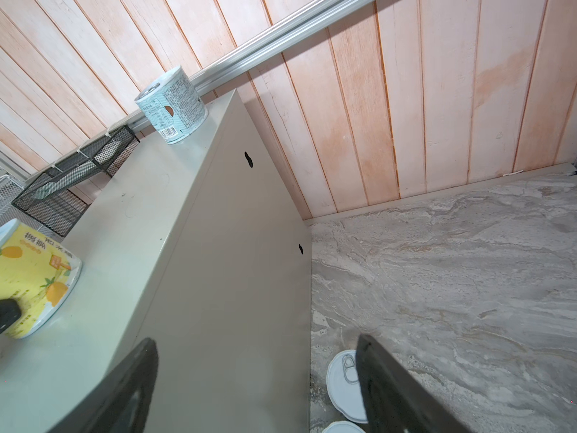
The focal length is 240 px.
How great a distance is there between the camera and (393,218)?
538mm

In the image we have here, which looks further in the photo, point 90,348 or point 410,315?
point 410,315

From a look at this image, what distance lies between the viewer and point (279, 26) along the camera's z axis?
1.145 feet

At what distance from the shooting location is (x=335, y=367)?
349 millimetres

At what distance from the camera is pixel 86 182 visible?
1.953 feet

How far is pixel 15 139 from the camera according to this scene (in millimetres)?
525

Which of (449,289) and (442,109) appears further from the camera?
(442,109)

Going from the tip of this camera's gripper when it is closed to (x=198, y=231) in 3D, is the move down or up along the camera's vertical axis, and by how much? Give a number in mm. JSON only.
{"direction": "up", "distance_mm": 36}

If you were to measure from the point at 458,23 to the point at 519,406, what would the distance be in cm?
46.1

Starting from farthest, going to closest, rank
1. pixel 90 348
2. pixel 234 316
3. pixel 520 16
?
pixel 520 16 > pixel 234 316 > pixel 90 348

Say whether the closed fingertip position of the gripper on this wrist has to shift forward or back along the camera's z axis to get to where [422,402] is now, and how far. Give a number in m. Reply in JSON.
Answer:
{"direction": "back", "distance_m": 0.026}

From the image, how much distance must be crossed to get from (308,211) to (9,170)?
2.718 ft

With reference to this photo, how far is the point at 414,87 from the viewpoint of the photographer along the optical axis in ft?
1.424

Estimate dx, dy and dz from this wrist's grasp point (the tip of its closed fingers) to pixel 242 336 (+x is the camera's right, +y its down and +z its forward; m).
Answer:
(-0.032, 0.063, 0.145)

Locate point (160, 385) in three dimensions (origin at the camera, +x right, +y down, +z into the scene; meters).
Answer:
(-0.081, 0.100, 0.143)

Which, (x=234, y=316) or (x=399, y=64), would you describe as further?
(x=399, y=64)

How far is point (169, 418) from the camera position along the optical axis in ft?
0.472

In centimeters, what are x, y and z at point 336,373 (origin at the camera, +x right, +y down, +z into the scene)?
(6.2, 20.0, 34.5)

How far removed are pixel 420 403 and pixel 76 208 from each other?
2.703ft

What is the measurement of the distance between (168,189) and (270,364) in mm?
218

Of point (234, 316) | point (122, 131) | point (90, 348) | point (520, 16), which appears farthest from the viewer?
point (122, 131)

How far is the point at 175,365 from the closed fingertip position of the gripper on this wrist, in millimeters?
99

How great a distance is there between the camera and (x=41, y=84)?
0.438 meters

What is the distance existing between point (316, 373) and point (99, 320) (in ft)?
1.165

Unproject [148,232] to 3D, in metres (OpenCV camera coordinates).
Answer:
(-0.122, 0.013, 0.193)

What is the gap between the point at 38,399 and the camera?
12.4 cm

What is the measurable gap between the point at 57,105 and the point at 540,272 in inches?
36.28
